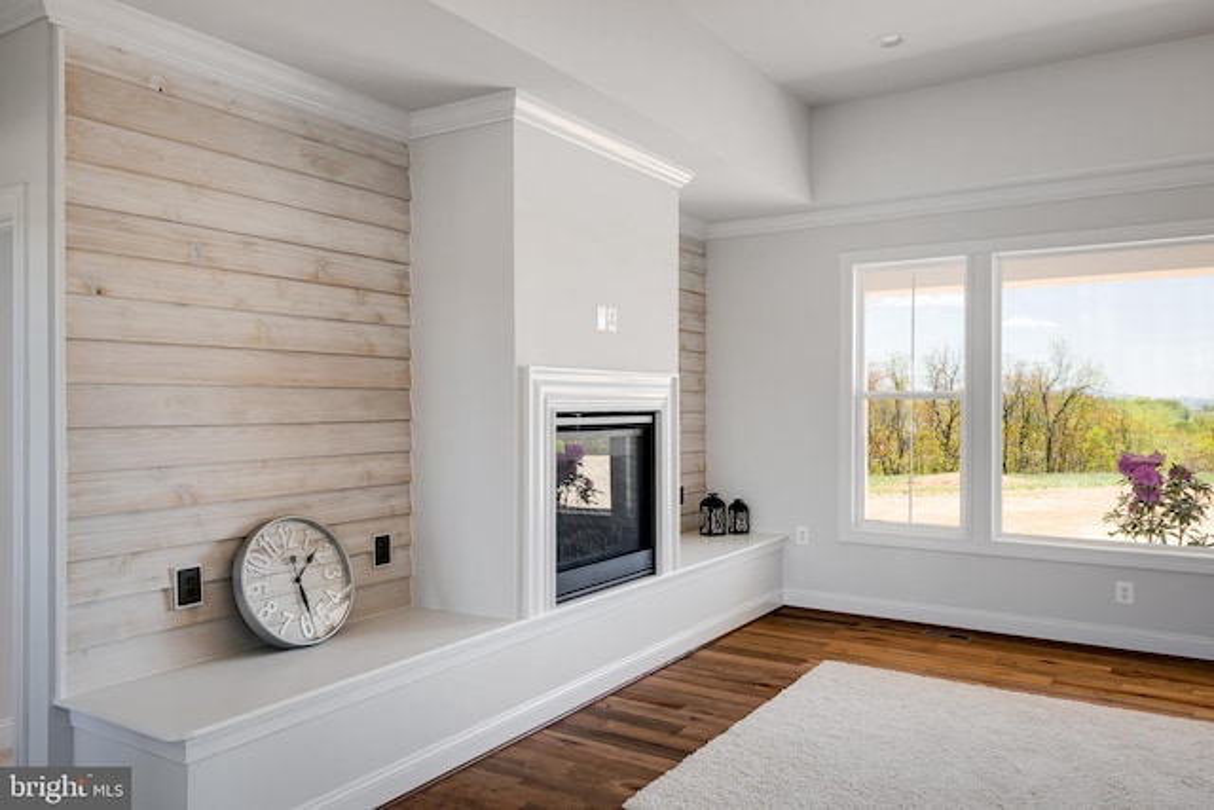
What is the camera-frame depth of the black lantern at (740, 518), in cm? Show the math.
Edge pixels: (739, 498), (739, 534)
Actual size across the line of sight: about 22.5 cm
Size in the image = 534 - 498 = 36 px
Focal length: about 920 px
Distance from the camera = focal length * actual size / size in the image = 920 * 22.5 / 36 = 575.0 cm
